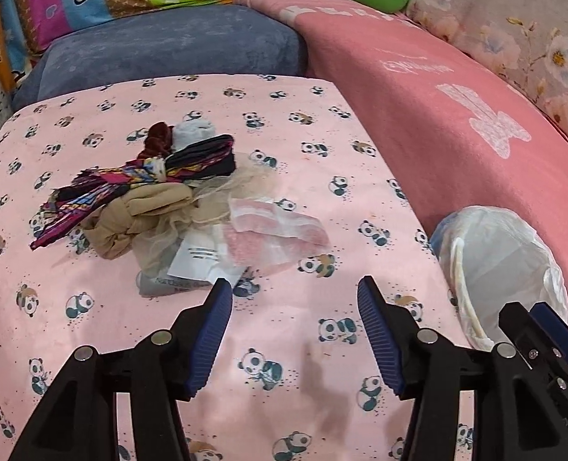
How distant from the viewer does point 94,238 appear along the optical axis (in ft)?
0.693

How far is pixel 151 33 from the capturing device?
56.0 centimetres

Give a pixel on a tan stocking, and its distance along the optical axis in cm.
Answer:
(131, 222), 21.9 cm

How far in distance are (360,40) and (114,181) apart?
635 mm

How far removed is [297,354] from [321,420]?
0.062 m

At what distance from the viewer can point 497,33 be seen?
61.6 centimetres

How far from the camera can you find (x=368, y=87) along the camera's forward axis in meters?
0.534

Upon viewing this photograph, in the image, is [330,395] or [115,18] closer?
[330,395]

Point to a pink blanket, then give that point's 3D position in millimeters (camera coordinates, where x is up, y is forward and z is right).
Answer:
(452, 117), at (202, 418, 307)

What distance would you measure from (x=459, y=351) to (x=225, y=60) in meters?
0.725

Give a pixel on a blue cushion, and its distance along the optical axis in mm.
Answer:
(173, 44), 528 mm

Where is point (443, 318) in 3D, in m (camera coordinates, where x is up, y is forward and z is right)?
(-0.096, 0.252, 0.165)

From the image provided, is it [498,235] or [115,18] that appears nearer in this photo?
[498,235]

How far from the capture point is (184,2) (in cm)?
69.4

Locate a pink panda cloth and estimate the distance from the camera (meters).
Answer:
(292, 130), 0.374 meters

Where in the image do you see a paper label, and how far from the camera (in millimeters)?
(200, 258), 223 millimeters

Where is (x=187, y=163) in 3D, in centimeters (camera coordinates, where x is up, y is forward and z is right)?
(5.6, 22.8, -8.3)

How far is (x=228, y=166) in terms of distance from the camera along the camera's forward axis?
257 millimetres

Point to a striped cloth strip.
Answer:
(108, 190)

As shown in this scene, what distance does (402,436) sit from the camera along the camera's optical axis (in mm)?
185

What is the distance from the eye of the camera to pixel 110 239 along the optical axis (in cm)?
22.1

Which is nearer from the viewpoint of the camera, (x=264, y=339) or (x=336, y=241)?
(x=264, y=339)
